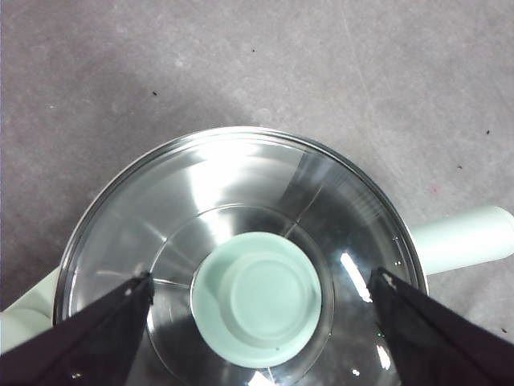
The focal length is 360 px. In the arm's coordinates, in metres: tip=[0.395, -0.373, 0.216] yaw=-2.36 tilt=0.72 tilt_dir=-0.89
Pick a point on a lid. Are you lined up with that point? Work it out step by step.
Lid: pixel (211, 186)
Going straight down, the gripper lands at: (266, 281)
Offset right in the image ~ -0.023 m
Offset up in the image ~ 0.052 m
Image right, in the arm's axes = (cos(yaw), sin(yaw)) = (cos(-2.36), sin(-2.36)) = (-0.710, -0.704)
Image up, in the arm's axes = (-sin(yaw), cos(yaw)) = (0.704, -0.710)
Move = offset right * image right + offset up * image up = -0.023 * (-0.710, -0.704) + 0.052 * (0.704, -0.710) = (0.053, -0.021) m
Goal = tip + move = (0.395, -0.373) + (0.053, -0.021) = (0.448, -0.394) m
Distance to move = sqrt(0.053**2 + (-0.021)**2) = 0.057 m
Lined up (within 0.02 m)? 0.057 >= 0.02, so no
